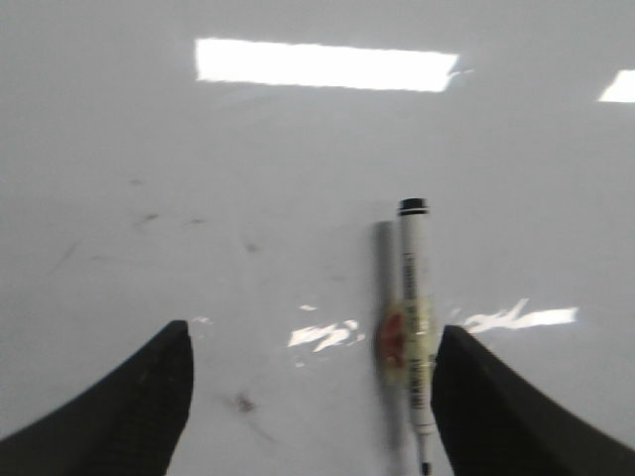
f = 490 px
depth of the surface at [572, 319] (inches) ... 12
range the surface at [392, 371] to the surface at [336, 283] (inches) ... 2
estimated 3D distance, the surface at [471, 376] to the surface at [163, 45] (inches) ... 9
